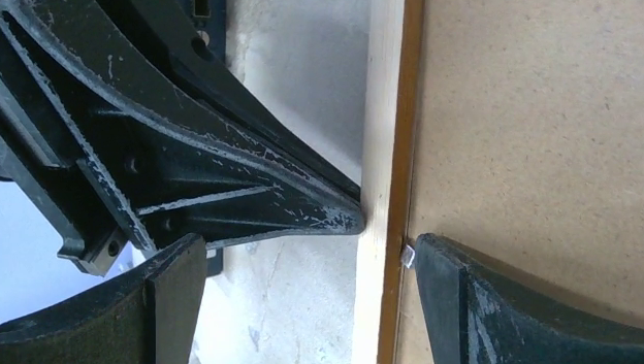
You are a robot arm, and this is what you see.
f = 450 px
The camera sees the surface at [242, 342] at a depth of 33.1 centimeters.
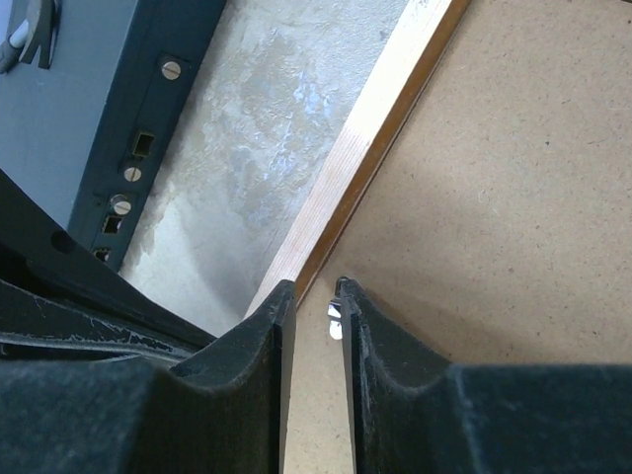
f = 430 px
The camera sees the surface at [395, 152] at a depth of 14.3 centimeters.
